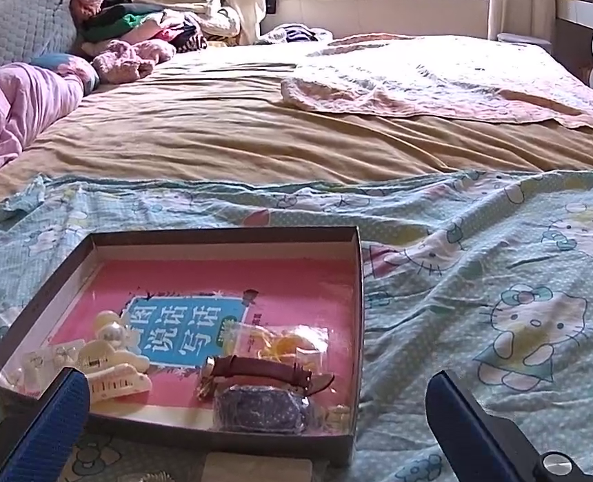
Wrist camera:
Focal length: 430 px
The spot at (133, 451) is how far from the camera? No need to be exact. About 26cm.
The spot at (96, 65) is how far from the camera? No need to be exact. About 150cm.
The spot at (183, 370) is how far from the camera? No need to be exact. About 32cm.
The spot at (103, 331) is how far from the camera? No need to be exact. About 30cm.
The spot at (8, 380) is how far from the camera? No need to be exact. About 30cm.
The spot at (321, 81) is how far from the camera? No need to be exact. About 91cm.
